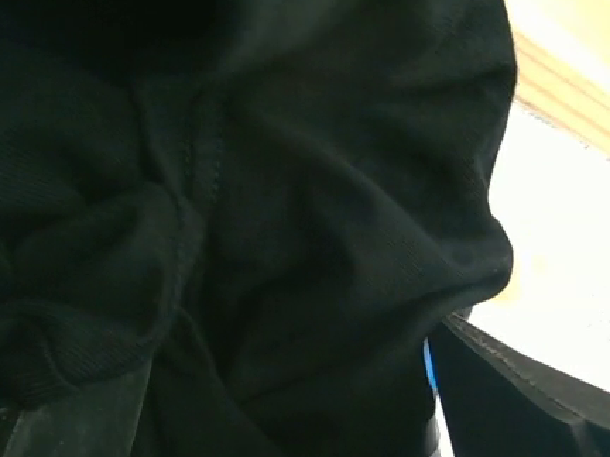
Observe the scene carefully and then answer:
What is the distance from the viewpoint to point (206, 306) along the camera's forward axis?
149 millimetres

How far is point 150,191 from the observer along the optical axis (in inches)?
5.22

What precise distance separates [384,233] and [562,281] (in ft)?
0.950

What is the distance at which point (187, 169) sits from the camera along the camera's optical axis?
142mm

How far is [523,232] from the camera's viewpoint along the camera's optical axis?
0.370 meters

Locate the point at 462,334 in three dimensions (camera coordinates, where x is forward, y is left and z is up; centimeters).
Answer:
(12.7, -3.6, -2.5)

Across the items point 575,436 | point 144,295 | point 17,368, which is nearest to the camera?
point 575,436

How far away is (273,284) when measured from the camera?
152 mm

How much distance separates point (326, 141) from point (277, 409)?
2.91 inches

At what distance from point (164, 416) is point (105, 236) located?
0.047 m

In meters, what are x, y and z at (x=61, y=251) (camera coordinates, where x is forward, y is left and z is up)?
(0.118, 0.053, -0.005)

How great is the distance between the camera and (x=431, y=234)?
0.529ft

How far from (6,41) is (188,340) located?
8.6cm

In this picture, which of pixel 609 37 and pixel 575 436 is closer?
pixel 575 436

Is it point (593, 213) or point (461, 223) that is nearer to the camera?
point (461, 223)

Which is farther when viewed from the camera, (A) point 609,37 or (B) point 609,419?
(A) point 609,37

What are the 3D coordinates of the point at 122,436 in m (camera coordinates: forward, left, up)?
(0.120, 0.041, -0.046)

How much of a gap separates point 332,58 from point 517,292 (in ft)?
0.856

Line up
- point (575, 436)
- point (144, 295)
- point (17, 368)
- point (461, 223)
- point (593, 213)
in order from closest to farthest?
point (575, 436) → point (17, 368) → point (144, 295) → point (461, 223) → point (593, 213)

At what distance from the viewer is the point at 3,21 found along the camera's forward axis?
0.448 feet

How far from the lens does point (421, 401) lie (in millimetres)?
148

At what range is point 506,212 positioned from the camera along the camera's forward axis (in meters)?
0.363

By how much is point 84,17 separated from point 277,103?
5.3cm
